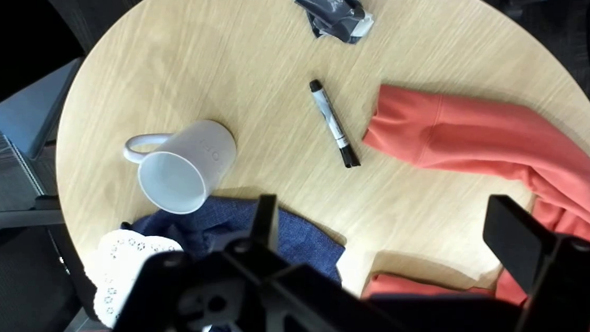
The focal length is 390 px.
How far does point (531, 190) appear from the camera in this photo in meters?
0.511

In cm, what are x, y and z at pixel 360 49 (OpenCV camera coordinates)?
(8.2, -14.5, 47.7)

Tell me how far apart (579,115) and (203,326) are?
52.1 cm

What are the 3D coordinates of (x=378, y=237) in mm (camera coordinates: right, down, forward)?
(131, 112, 605)

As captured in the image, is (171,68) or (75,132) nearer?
(171,68)

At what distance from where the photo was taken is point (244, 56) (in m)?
0.511

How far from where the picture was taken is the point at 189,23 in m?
0.505

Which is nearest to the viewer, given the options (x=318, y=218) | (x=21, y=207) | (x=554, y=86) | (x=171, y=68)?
(x=554, y=86)

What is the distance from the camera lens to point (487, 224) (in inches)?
6.14

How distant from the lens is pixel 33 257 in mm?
1051

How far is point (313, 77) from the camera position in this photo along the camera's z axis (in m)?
0.505

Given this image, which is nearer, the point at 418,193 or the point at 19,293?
the point at 418,193

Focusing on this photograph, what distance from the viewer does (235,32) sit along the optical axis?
1.636 feet

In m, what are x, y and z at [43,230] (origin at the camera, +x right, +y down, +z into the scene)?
(-0.690, 0.179, 1.088)

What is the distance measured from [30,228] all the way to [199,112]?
0.782m

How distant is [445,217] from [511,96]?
0.636 ft

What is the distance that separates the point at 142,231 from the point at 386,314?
23.25 inches

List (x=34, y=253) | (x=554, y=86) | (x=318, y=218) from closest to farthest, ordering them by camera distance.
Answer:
(x=554, y=86)
(x=318, y=218)
(x=34, y=253)

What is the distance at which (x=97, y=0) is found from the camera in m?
1.323

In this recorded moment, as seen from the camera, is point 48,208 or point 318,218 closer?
point 318,218

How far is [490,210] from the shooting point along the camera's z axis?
0.153 metres

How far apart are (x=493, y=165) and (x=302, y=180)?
0.855 ft

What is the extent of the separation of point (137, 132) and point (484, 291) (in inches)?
23.51
